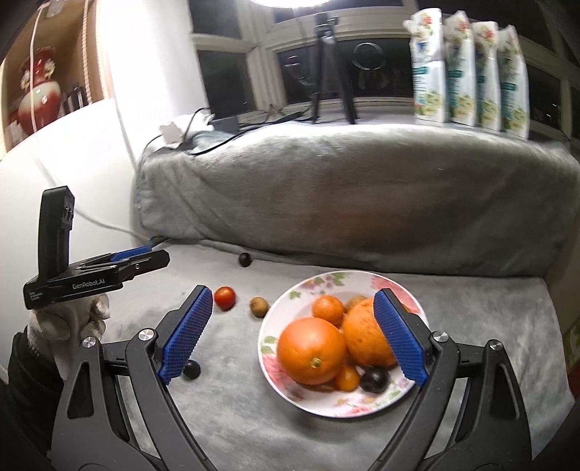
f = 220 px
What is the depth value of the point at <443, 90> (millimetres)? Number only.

260

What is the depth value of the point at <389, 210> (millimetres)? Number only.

246

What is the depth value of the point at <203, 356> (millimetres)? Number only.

235

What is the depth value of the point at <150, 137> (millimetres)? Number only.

452

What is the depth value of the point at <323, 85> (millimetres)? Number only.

315

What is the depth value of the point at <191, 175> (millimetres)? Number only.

348

